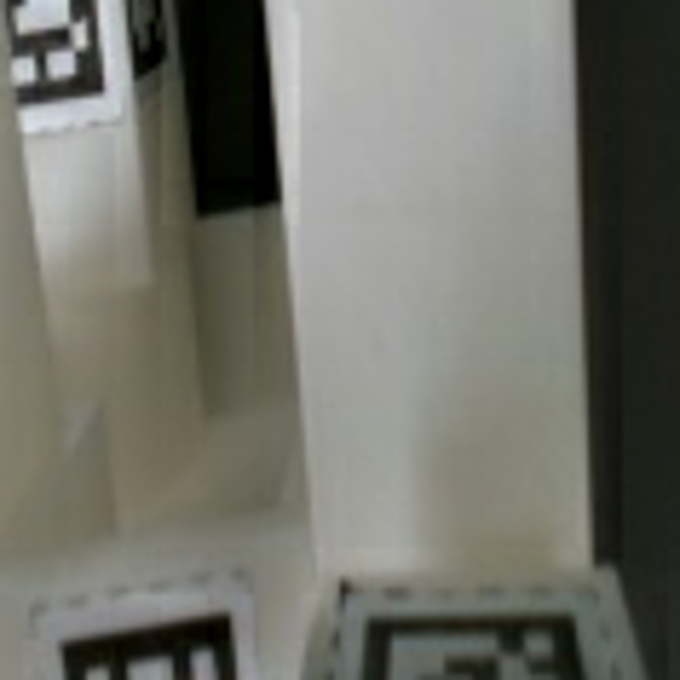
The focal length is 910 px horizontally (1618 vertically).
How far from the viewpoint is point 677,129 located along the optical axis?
0.602ft

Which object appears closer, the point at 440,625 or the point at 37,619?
the point at 440,625

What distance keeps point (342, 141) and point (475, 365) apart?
0.060ft

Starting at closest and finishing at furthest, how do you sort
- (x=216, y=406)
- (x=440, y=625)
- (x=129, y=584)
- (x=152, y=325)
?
(x=440, y=625) → (x=129, y=584) → (x=152, y=325) → (x=216, y=406)

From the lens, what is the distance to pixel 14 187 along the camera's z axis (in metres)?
0.115

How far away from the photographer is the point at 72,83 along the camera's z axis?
0.158m

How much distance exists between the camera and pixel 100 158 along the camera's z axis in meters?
0.160

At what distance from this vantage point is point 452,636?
75mm

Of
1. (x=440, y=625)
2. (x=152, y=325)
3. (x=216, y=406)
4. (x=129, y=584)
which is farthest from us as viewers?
(x=216, y=406)

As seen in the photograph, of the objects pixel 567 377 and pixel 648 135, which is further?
pixel 648 135

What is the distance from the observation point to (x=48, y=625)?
0.337 ft

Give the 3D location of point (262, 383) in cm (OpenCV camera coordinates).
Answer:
(-1.6, 0.5, 18.7)

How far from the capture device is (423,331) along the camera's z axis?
9.0 cm

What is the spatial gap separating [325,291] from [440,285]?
1.1 centimetres

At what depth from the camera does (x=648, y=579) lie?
201 millimetres

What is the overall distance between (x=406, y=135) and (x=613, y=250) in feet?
0.377

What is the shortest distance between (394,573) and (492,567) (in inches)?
0.40

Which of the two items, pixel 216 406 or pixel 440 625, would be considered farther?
pixel 216 406

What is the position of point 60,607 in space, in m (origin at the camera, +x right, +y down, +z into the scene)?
(-0.030, 0.016, 0.102)

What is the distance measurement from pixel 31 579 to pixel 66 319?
66mm

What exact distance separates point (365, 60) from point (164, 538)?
4.0 centimetres

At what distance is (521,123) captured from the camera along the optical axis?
85 millimetres

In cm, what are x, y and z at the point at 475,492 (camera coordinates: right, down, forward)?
(1.4, 0.9, 9.2)
